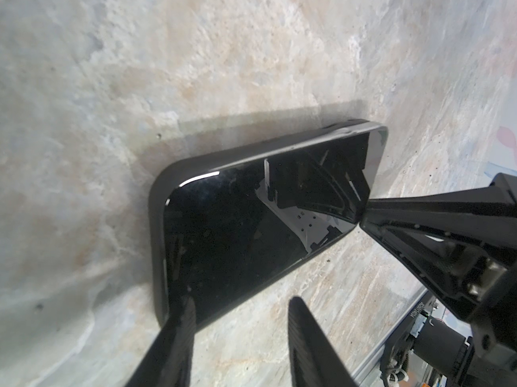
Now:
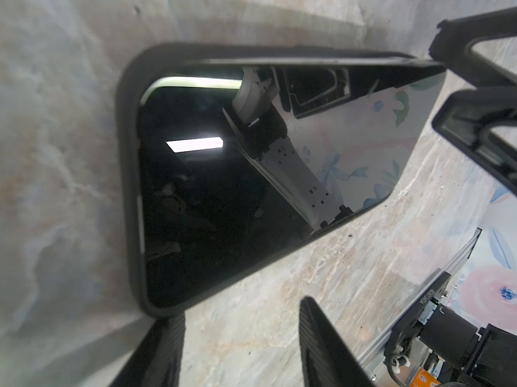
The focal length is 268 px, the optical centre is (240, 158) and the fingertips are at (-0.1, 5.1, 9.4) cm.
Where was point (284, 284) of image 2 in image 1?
[273, 307]
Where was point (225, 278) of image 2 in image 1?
[224, 305]
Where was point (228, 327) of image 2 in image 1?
[228, 346]
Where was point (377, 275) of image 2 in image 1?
[360, 293]
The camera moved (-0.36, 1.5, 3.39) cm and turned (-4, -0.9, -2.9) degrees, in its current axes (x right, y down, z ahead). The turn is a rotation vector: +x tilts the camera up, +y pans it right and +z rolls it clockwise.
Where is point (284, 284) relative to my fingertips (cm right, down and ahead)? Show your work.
Same point in image 1: (273, 307)
Lens distortion: small
With the camera's turn undone = (273, 307) rotated by (4, 0.9, 2.9) degrees = (269, 285)
Parallax in x = 269 - 284 = -15 px
Pixels from centre = 269 - 240 = 29 px
Depth = (focal length * move right - pixels from centre * move ahead) / parallax = (268 * (-0.36) - 29 * 3.39) / (-15) = (-96.48 - 98.31) / (-15) = -194.79 / (-15) = 13.0 cm
Right of the camera ~ 2.1 cm
Down from the camera ~ 5.8 cm
Offset = (right, down, depth) - fingertips = (2.1, 5.8, 13.0) - (-0.1, 5.1, 9.4) = (2.2, 0.7, 3.6) cm
Between the fingers? no
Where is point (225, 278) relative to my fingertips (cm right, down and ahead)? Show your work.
Same point in image 1: (224, 305)
Lens distortion: small
With the camera's turn undone = (224, 305) rotated by (4, 0.9, 2.9) degrees = (222, 281)
Parallax in x = 222 - 225 = -3 px, too small to triangulate
Depth ~ 9.1 cm
Right of the camera ~ -0.5 cm
Down from the camera ~ 3.8 cm
Offset = (right, down, depth) - fingertips = (-0.5, 3.8, 9.1) - (-0.1, 5.1, 9.4) = (-0.4, -1.3, -0.3) cm
Between the fingers? maybe
